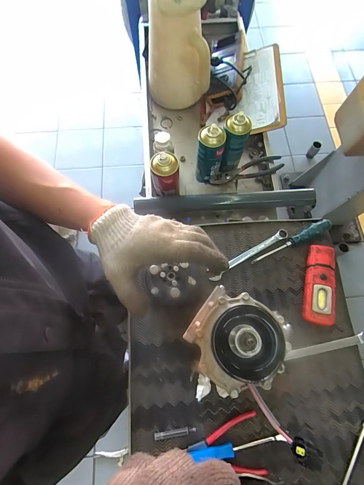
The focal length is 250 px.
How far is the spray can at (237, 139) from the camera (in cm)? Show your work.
Opposite edges: (240, 111), (233, 170)
Actual span parallel to the image plane ≈ 15.0 cm
Span in the image = √((240 − 233)² + (170 − 111)²) = 59 px
Depth = focal length × actual span / span in the image = 250 × 15.0 / 59 = 63.6 cm
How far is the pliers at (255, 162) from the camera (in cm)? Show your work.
Opposite edges: (209, 180), (284, 164)
Actual span parallel to the image plane ≈ 20.2 cm
Span in the image = √((284 − 209)² + (180 − 164)²) = 77 px
Depth = focal length × actual span / span in the image = 250 × 20.2 / 77 = 65.6 cm
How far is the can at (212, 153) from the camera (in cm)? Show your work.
Opposite edges: (212, 124), (208, 183)
Actual span parallel to the image plane ≈ 14.7 cm
Span in the image = √((212 − 208)² + (183 − 124)²) = 59 px
Depth = focal length × actual span / span in the image = 250 × 14.7 / 59 = 62.3 cm
